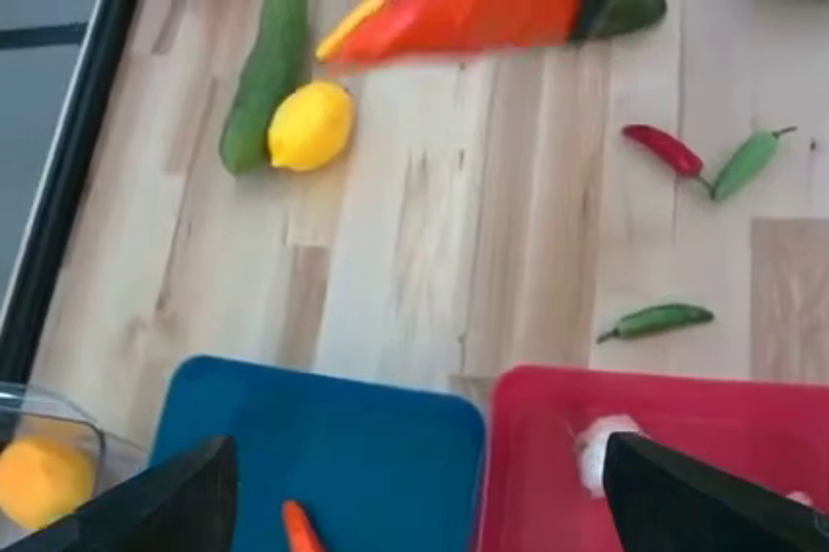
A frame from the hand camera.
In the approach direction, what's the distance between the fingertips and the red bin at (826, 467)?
Something like 19.8 centimeters.
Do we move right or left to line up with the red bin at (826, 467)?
Should be right.
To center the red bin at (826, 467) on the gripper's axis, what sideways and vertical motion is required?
It's 23.6 centimeters right and 11.4 centimeters down in the gripper's frame.
